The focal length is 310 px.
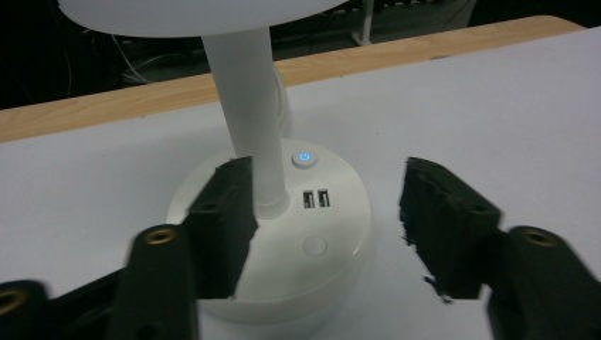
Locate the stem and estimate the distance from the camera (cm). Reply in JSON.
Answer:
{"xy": [248, 106], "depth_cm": 11.9}

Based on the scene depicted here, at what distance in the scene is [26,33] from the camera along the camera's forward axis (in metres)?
1.049

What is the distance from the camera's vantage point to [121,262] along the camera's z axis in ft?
0.609

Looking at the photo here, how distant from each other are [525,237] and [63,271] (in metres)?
0.228

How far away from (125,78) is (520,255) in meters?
1.747

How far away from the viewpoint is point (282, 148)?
0.205 m

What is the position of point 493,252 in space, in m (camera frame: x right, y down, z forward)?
(0.046, 0.019, 0.072)

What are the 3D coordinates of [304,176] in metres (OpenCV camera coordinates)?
(0.002, 0.004, 0.188)

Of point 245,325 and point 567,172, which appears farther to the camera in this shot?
point 567,172

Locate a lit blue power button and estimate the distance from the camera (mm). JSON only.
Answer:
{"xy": [304, 157], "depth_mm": 196}

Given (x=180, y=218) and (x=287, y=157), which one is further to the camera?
(x=287, y=157)

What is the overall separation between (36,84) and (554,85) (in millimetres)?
1504

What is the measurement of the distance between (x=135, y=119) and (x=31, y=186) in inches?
3.75

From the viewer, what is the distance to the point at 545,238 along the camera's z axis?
0.067 metres

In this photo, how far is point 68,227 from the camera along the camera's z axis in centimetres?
20.5

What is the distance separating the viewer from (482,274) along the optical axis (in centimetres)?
7.5

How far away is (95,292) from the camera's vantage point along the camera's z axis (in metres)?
0.064

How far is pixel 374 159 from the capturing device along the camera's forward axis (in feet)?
0.782

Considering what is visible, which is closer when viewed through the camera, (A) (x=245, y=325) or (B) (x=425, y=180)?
(B) (x=425, y=180)
